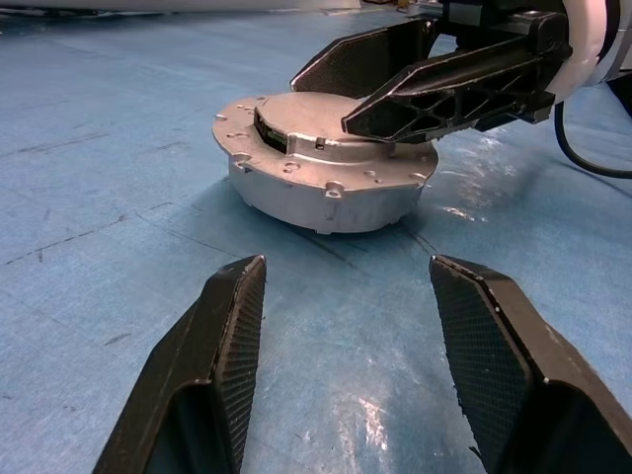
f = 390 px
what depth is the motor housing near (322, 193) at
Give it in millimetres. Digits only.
137
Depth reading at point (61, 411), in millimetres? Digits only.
93
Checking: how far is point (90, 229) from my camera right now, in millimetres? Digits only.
152
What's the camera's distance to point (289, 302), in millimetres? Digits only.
131
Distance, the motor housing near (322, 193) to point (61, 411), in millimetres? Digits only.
96
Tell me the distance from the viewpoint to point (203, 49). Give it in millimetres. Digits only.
441
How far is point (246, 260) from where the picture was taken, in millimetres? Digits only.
107
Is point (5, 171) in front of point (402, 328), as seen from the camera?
Nope.
